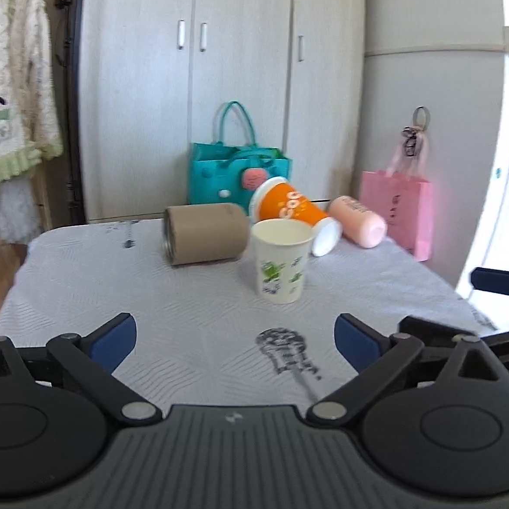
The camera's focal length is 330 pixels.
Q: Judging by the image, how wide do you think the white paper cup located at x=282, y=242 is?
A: A gripper closing on the white paper cup located at x=282, y=242 needs an opening of about 5.5 cm.
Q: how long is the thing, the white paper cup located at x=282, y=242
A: Physically, the white paper cup located at x=282, y=242 is about 9.8 cm in length.
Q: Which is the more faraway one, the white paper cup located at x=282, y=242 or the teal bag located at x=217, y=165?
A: Seen from the camera, of the white paper cup located at x=282, y=242 and the teal bag located at x=217, y=165 the further one is the teal bag.
